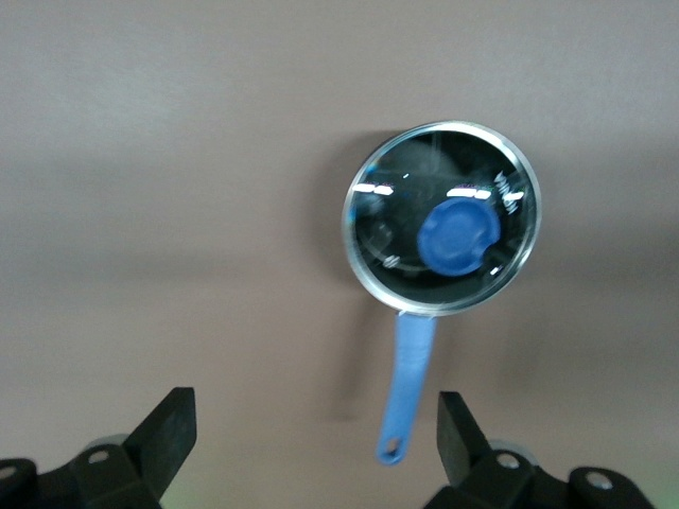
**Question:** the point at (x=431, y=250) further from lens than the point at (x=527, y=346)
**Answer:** No

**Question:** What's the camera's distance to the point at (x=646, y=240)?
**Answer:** About 453 mm

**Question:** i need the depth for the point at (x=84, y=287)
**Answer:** About 459 mm

